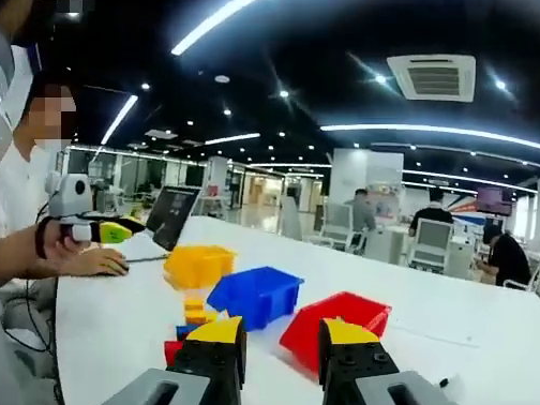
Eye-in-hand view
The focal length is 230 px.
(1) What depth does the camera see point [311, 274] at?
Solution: 740 millimeters
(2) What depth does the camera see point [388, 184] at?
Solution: 3709 millimeters
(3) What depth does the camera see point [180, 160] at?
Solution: 5345 millimeters
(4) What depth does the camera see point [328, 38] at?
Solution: 1890 millimeters
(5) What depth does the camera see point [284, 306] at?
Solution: 438 millimeters
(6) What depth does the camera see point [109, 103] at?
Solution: 3558 millimeters
